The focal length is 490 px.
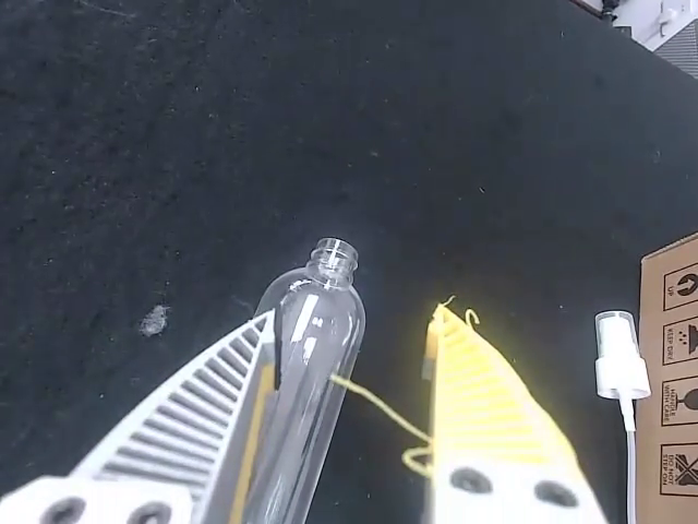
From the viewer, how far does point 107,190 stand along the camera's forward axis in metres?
0.210

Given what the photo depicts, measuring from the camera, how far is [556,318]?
25.9 centimetres

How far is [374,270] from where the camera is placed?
23.5cm

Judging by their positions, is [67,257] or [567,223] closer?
[67,257]

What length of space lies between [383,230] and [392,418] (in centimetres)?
8.8

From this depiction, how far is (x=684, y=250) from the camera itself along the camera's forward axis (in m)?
0.275

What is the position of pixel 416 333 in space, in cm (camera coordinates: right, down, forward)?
(3.7, 3.7, 22.9)

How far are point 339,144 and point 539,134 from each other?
0.139 m

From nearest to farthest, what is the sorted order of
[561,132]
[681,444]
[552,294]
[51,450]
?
[51,450] → [681,444] → [552,294] → [561,132]

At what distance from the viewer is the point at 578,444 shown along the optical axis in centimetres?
23.4

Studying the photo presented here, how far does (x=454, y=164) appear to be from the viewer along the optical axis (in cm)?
28.0

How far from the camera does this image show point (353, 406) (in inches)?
8.16

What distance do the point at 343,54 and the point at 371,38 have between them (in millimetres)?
27

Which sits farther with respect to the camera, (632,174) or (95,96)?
(632,174)

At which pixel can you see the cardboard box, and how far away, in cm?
(671,371), 24.4 cm

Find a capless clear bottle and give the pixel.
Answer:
[310, 359]

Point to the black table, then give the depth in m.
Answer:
[326,119], 0.263 m

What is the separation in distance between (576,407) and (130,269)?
0.215 metres

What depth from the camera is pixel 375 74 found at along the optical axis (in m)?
0.290

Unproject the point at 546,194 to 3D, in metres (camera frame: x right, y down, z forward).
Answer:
(0.125, -0.035, 0.294)
